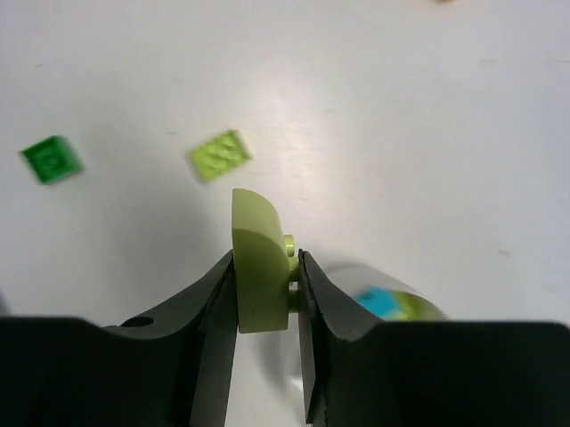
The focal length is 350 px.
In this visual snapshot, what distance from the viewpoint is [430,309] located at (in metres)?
0.270

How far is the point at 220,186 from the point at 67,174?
0.129m

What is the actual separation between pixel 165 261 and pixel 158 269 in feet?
0.034

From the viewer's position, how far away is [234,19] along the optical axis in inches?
12.16

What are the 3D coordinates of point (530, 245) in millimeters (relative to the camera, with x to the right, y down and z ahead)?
(269, 30, 379)

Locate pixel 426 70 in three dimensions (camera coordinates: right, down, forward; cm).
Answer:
(13.7, -14.4, 33.7)

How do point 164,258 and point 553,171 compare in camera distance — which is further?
point 553,171

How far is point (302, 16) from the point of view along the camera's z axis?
1.036 feet

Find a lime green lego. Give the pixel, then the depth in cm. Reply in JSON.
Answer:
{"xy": [262, 272], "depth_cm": 12.7}

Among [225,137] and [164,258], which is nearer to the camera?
[225,137]

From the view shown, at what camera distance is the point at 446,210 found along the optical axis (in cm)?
36.0

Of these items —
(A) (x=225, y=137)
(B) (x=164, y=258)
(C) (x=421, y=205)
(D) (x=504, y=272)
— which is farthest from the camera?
(D) (x=504, y=272)

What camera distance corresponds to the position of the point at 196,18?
0.305 metres

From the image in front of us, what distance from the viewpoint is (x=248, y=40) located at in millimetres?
313

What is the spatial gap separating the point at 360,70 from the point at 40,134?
0.965 ft

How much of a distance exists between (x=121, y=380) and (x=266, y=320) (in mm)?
95

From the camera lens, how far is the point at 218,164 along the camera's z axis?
0.311m

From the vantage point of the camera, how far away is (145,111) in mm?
310
